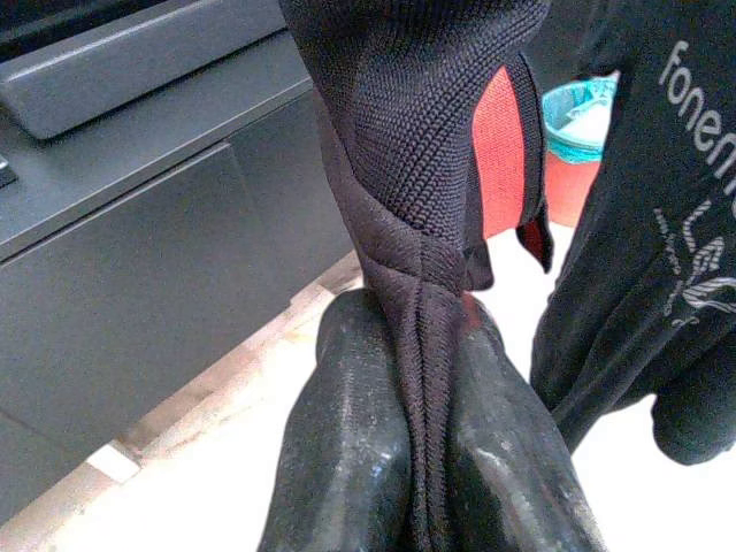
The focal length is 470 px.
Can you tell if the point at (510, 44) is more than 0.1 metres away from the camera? No.
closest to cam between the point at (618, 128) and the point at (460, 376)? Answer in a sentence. The closer one is the point at (460, 376).
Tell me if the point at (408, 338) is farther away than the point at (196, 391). No.
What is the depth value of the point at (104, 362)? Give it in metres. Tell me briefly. Estimated at 0.566 metres.
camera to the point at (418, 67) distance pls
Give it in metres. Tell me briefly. About 0.067 metres.
